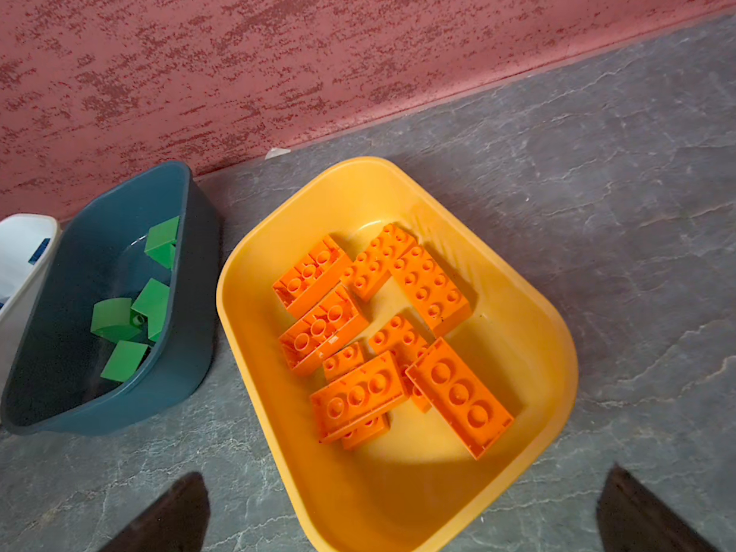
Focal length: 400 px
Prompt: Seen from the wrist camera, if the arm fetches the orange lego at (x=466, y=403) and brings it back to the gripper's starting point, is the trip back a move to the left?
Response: yes

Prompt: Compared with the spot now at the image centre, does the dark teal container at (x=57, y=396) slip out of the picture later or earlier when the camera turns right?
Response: earlier

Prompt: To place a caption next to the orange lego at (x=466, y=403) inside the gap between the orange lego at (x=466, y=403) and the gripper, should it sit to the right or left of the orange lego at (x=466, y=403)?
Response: left

